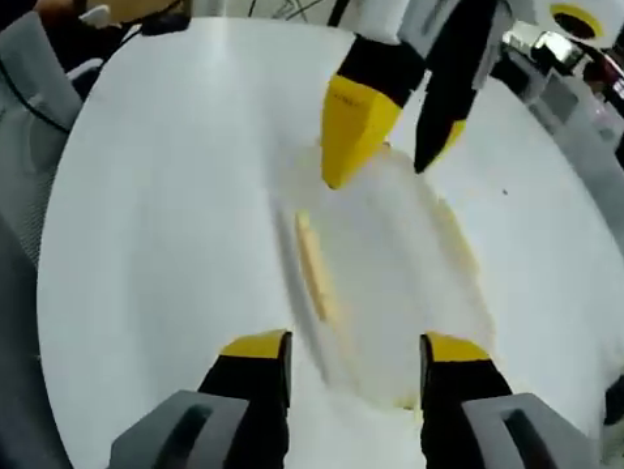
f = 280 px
**What is the direct line distance between the surface at (573,264) and the container near (380,274) (centimeters)? Use a full sentence.**
The distance from the surface at (573,264) to the container near (380,274) is 40.5 centimetres.

**What distance is the container near (380,274) from the camera at (centimeters)? Use a full sentence.**
The container near (380,274) lies at roughly 23.1 centimetres from the camera.

**At what distance from the camera does the surface at (141,348) appear (centimeters)? Use a full sentence.**
Measured from the camera, the surface at (141,348) is 15.8 centimetres away.

**Distance of the surface at (538,47) from the lens (centimeters)? Use a full sentence.**
Seen from the camera, the surface at (538,47) lies at a depth of 269.2 centimetres.

**5.7 centimetres: is the surface at (281,354) farther than that from the camera? Return a boolean.**
True

**How far from the camera would you say the surface at (353,183) is (centimeters)? Use a full sentence.**
In this image, the depth of the surface at (353,183) is roughly 27.4 centimetres.

**Say whether the surface at (573,264) sits closer to the lens than the surface at (277,399) does. Return a boolean.**
False

